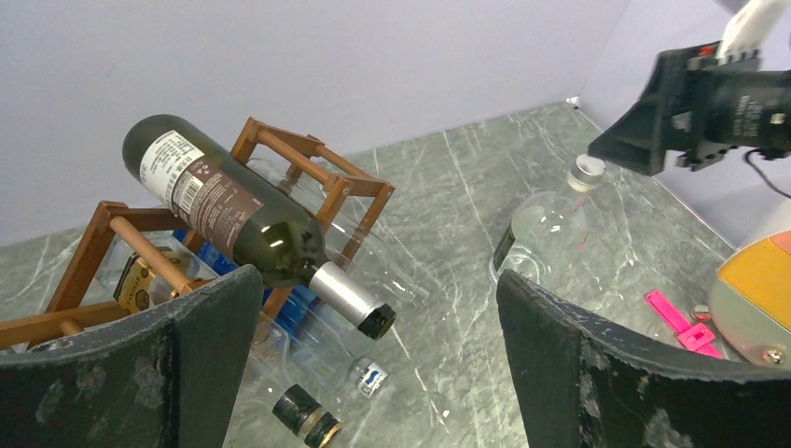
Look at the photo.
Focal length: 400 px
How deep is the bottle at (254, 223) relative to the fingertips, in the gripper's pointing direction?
Still 0.117 m.
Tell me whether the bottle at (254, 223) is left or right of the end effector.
I'd say left.
